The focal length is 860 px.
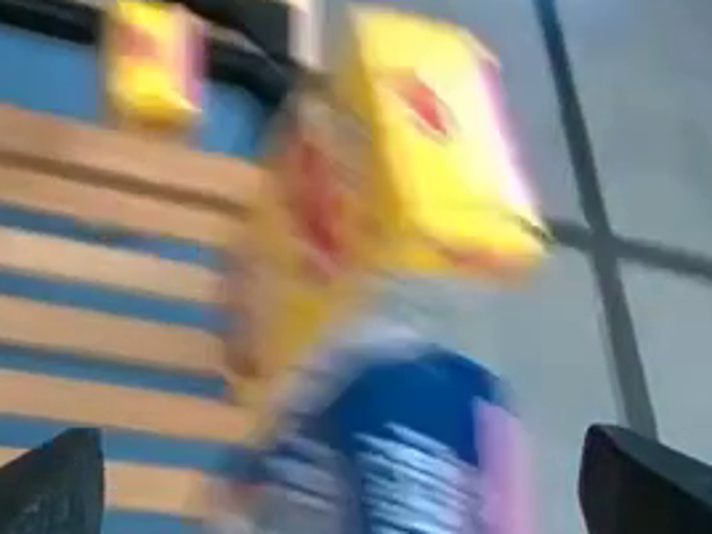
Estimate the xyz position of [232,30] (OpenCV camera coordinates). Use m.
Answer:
(-0.089, -0.168, 0.625)

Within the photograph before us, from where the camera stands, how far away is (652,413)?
1.81m

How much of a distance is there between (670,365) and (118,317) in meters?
1.79

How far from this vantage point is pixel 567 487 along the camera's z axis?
1622 mm

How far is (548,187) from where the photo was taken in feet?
6.68

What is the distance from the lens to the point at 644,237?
2.09 meters

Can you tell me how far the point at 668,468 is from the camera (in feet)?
0.30

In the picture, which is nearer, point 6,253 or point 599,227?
point 6,253

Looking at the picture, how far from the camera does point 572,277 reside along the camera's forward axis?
1915 millimetres

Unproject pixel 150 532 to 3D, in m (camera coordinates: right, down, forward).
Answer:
(-0.070, 0.090, 0.283)

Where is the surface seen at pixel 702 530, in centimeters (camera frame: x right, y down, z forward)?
(3.3, 2.5, 8.3)

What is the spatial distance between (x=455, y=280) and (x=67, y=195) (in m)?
0.16

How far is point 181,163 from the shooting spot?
352 mm

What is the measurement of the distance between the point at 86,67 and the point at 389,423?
0.47 m

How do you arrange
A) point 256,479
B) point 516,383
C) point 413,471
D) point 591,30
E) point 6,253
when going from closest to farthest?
point 413,471, point 256,479, point 6,253, point 516,383, point 591,30

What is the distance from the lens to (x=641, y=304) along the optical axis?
196.8 centimetres

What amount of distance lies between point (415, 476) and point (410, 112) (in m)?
0.10

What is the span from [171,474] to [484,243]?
0.13 meters

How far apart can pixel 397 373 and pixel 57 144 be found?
202 mm

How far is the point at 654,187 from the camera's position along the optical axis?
7.252 feet

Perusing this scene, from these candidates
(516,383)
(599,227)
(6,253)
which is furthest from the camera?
(599,227)

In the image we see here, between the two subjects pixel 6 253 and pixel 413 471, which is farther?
pixel 6 253

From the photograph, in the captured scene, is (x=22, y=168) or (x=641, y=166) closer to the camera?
(x=22, y=168)
